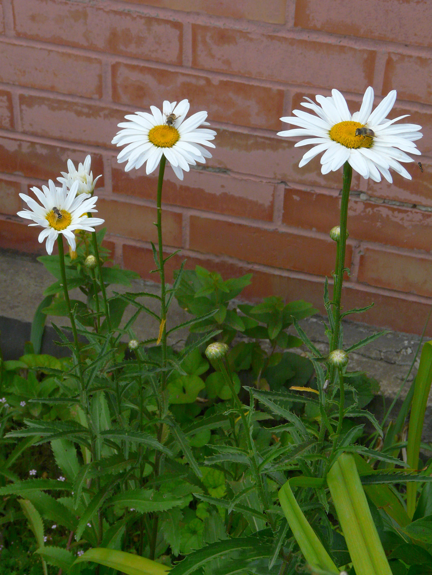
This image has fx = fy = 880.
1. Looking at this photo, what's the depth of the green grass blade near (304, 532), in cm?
65.5 cm
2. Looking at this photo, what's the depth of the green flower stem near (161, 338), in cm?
79.6 cm
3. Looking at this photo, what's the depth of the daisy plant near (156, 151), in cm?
70.3 cm
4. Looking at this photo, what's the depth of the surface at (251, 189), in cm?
112.2 cm
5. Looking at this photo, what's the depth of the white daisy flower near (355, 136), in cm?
62.8 cm
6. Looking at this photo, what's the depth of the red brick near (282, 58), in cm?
103.4 cm
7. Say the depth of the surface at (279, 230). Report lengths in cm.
113.9 cm
